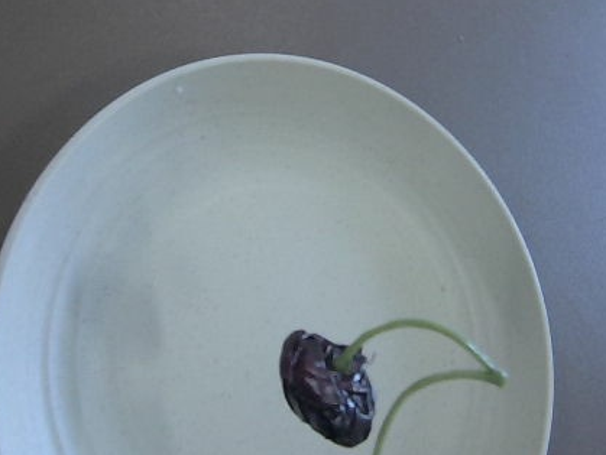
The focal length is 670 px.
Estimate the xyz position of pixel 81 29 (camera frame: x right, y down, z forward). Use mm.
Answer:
(-82, -74, 248)

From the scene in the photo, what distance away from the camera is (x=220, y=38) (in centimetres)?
27.1

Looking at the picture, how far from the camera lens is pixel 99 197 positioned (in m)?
0.224

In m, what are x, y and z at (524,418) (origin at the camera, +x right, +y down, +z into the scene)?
(0.085, 0.073, 0.261)

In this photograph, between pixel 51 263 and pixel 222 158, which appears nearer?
pixel 51 263

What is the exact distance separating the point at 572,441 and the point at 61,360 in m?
0.211

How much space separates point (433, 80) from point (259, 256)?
0.417ft

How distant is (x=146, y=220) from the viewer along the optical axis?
235mm

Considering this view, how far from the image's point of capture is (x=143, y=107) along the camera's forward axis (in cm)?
22.8

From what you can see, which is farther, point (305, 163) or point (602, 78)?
point (602, 78)

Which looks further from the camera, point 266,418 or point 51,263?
point 266,418

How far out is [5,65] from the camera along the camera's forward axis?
0.765 feet

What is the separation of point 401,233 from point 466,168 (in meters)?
0.038

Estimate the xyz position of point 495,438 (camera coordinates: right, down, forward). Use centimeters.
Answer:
(7.3, 8.0, 25.9)

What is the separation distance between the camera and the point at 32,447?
20.0cm

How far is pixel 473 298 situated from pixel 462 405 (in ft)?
0.139

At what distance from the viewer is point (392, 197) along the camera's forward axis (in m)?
0.276

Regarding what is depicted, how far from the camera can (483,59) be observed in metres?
0.329

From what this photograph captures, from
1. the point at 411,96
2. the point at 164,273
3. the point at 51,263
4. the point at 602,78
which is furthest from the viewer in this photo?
the point at 602,78

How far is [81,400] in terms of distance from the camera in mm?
213

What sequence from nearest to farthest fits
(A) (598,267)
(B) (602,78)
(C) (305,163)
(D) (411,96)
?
(C) (305,163)
(D) (411,96)
(A) (598,267)
(B) (602,78)

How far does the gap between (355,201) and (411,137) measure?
34mm

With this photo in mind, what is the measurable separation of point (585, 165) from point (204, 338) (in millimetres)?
218
